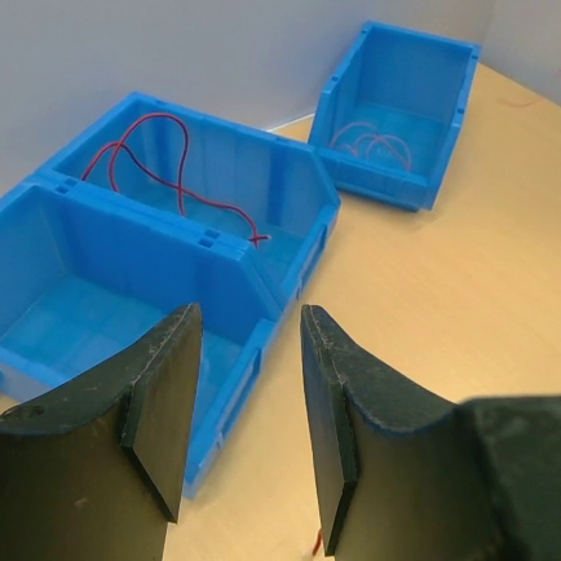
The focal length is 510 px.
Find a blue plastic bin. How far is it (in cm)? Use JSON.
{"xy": [400, 88], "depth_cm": 69.7}
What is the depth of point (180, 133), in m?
0.521
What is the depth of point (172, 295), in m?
0.446
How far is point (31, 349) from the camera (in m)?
0.438
